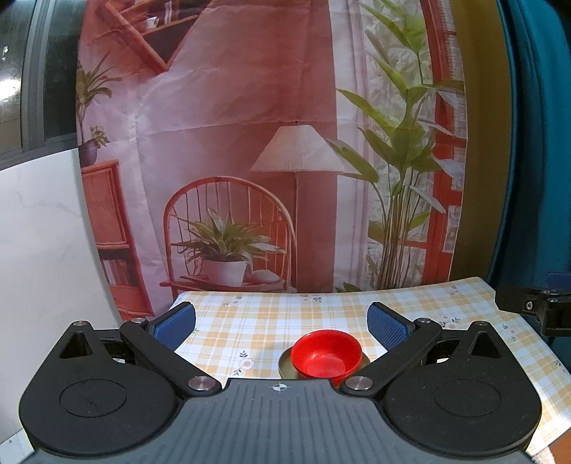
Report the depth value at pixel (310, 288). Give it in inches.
That's 32.4 inches.
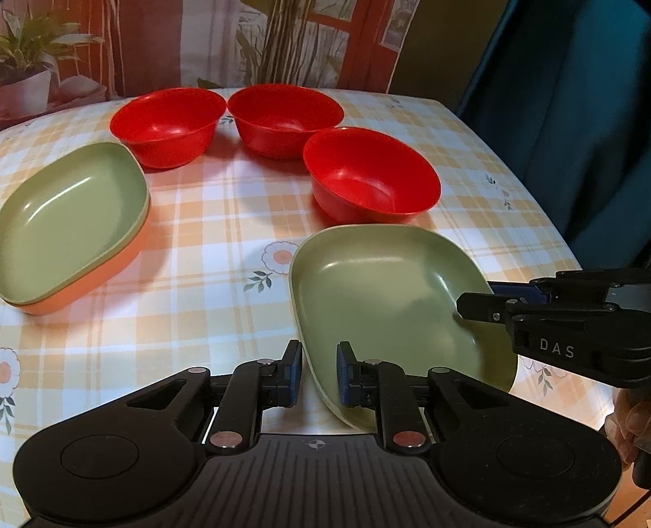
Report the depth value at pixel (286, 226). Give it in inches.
That's 10.0 inches.
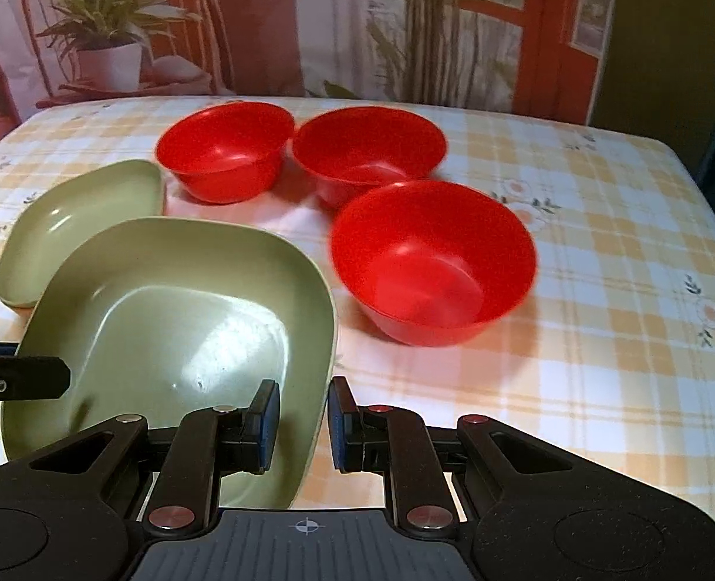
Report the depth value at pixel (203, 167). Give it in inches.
That's 14.4 inches.
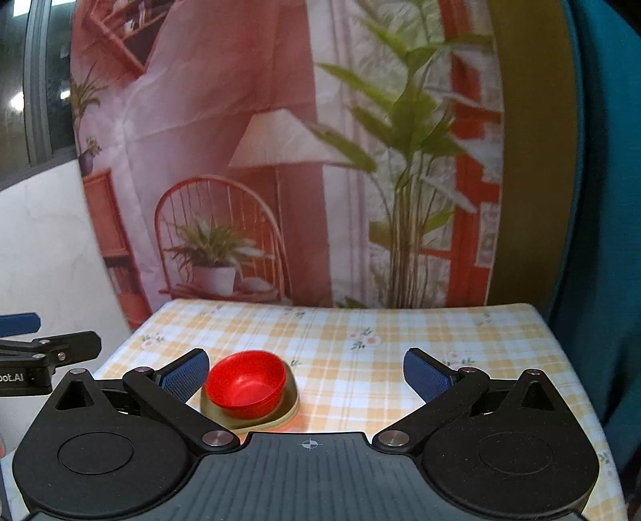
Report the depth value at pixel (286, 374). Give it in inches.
That's 15.7 inches.
